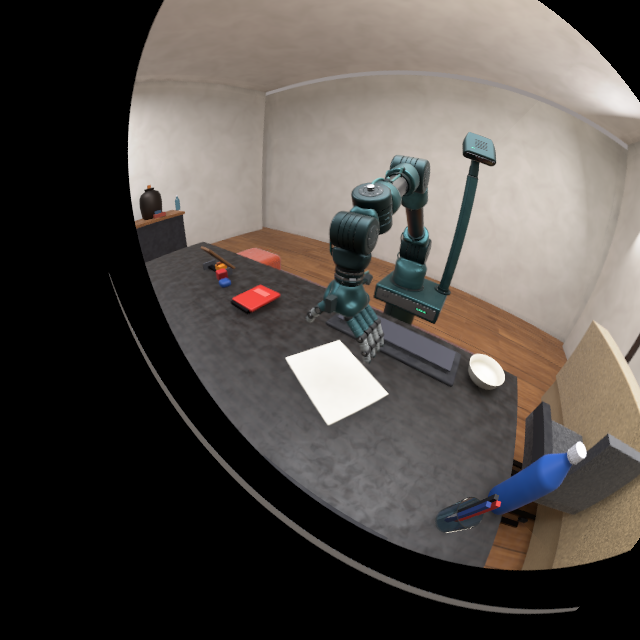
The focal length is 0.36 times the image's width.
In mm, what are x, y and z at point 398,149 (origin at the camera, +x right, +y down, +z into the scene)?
(1105, -2400, 2544)

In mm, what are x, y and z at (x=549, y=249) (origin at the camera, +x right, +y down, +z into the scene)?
(2957, -908, 1862)

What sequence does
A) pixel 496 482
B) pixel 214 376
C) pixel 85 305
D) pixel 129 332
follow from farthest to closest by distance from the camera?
pixel 214 376, pixel 496 482, pixel 129 332, pixel 85 305

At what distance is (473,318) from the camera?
2.375 metres

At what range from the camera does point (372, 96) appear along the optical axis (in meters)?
2.252

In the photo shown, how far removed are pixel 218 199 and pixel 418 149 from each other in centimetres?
337.8

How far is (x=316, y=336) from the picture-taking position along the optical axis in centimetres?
80.7

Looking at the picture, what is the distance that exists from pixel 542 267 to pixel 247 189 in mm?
5103

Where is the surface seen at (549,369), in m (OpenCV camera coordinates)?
(2.581, 0.557, 1.673)

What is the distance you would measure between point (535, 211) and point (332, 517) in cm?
351.4

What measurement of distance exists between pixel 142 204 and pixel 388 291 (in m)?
2.913

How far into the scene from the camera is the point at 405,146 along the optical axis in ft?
8.081

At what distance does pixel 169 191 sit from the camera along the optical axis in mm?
2740

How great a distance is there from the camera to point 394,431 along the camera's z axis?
0.523 metres

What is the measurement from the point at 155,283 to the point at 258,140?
4.103 m

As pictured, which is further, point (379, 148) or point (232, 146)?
point (232, 146)

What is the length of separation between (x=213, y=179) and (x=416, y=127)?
333.8 centimetres

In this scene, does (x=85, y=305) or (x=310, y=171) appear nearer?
(x=85, y=305)

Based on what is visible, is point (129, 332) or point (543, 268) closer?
point (129, 332)

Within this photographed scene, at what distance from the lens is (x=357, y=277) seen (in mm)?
436

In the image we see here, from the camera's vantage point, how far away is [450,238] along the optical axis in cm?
274.9

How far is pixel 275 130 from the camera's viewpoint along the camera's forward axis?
11.343ft

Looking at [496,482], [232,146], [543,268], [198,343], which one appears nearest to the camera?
[496,482]
